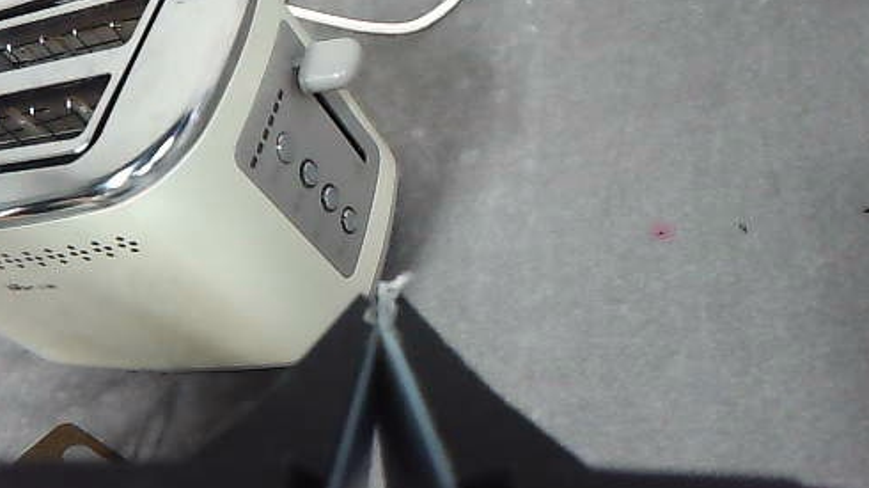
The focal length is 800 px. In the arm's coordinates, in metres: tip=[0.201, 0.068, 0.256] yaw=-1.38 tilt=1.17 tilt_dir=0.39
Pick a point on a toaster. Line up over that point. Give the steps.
Toaster: at (121, 160)
Where the gripper would land: below the image
Error right in the image ≈ -0.136 m
Error up in the image ≈ 0.133 m
Image right, in the arm's axes = (cos(yaw), sin(yaw)) = (cos(-1.38), sin(-1.38)) = (0.190, -0.982)
Image up, in the arm's axes = (-sin(yaw), cos(yaw)) = (0.982, 0.190)
Move = error right × image right + error up × image up = -0.136 × (0.190, -0.982) + 0.133 × (0.982, 0.190) = (0.105, 0.159) m
New position = tip + move = (0.201, 0.068) + (0.105, 0.159) = (0.306, 0.227) m
Length of the move = √(0.105² + 0.159²) = 0.191 m
Lined up to begin with (within 0.02 m)? 0.191 ≥ 0.02, so no
